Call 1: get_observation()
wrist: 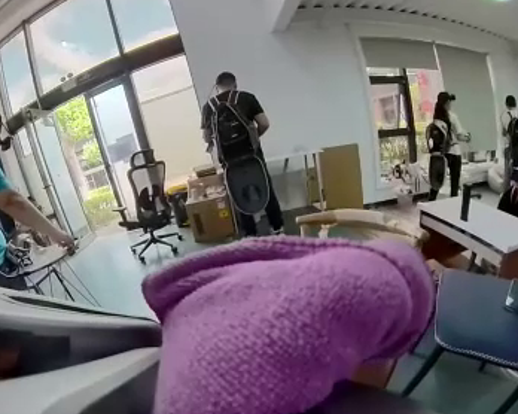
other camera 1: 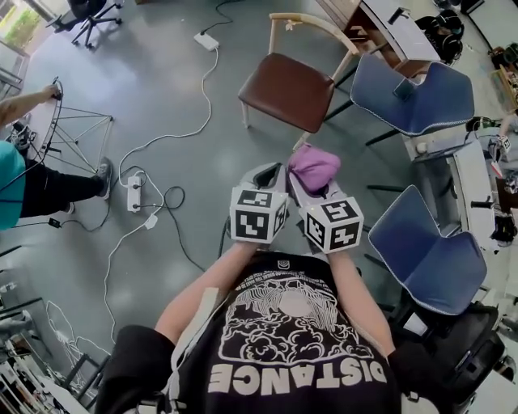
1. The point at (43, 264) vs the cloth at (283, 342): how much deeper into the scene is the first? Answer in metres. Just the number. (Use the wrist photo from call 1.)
0.68
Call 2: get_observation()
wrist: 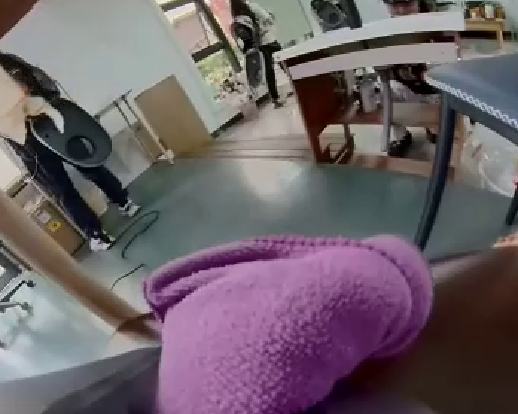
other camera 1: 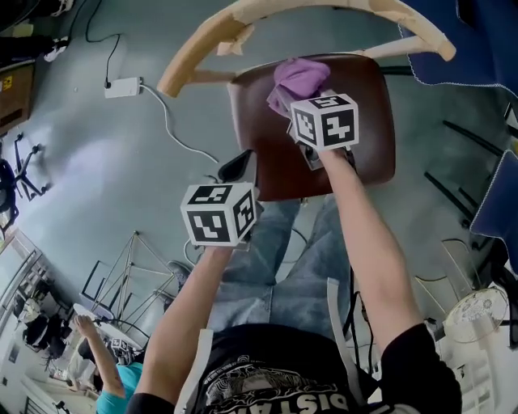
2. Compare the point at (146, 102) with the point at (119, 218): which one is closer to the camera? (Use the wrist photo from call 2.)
point at (119, 218)
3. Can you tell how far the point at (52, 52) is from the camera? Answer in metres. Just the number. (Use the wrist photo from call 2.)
1.42
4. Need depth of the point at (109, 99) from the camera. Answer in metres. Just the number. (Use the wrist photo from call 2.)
1.89
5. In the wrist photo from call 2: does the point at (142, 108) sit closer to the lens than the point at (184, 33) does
Yes
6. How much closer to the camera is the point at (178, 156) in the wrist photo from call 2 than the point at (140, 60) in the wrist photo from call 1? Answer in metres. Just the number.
0.55
